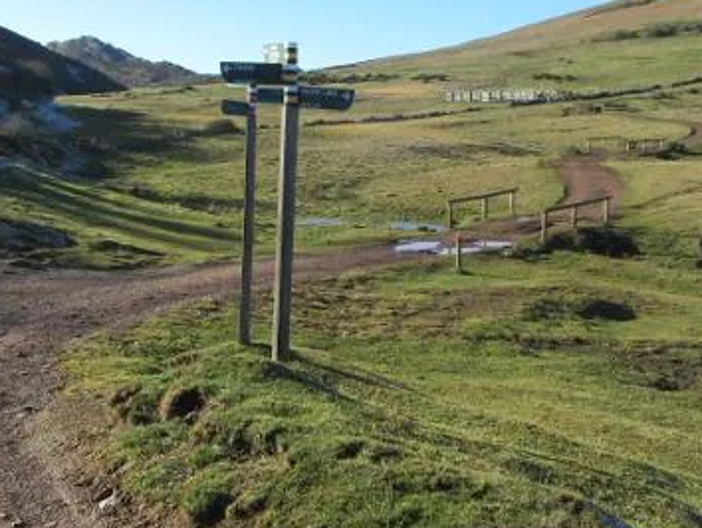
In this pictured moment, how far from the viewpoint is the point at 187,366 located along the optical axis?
13.6m

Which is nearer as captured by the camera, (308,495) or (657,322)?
(308,495)

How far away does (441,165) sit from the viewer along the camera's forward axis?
201 ft

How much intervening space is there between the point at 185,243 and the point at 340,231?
7.11 metres

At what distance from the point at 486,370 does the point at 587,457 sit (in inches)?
266

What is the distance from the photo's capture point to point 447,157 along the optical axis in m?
63.7

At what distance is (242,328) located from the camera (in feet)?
53.6

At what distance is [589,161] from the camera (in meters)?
57.3

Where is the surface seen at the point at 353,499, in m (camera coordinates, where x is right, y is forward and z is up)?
(0.03, 8.68, -2.10)

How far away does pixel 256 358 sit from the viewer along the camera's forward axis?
13852 millimetres

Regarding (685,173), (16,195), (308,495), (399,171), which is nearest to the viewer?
(308,495)

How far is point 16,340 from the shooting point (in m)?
17.6

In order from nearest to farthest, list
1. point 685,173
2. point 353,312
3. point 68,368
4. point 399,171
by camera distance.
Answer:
point 68,368 → point 353,312 → point 685,173 → point 399,171

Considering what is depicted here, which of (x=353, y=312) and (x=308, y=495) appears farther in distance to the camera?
(x=353, y=312)

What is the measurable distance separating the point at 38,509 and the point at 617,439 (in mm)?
8068

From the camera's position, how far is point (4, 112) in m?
75.0

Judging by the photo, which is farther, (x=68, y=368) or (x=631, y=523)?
(x=68, y=368)

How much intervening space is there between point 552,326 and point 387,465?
14.6 metres

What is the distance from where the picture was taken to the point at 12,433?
12.2 m

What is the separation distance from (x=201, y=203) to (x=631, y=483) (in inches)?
1644

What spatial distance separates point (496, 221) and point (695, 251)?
9.19 metres

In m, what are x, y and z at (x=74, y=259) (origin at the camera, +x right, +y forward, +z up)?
(-8.09, 27.65, 0.16)

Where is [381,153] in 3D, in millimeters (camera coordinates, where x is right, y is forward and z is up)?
(2147, 65330, 7691)
